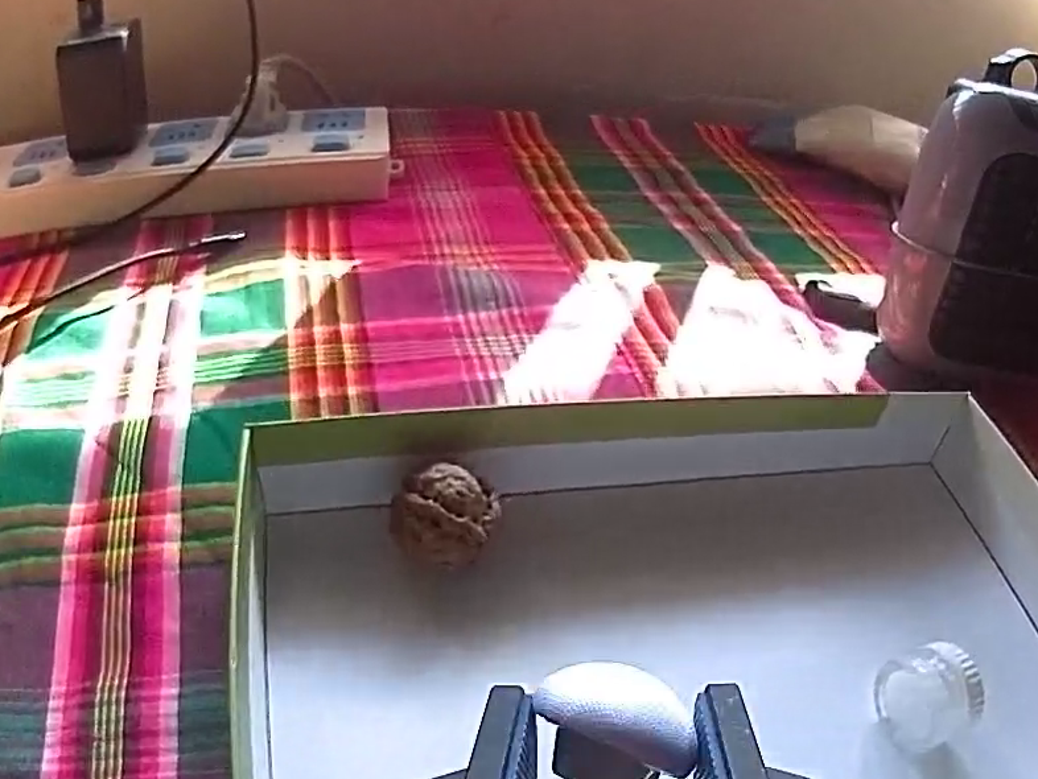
Tell me how wide the walnut is.
about 0.027 metres

distance from camera to the walnut?
about 0.205 metres

Between the white shallow box at x=770, y=549 and the power strip at x=337, y=151, which is nearer the lens?
the white shallow box

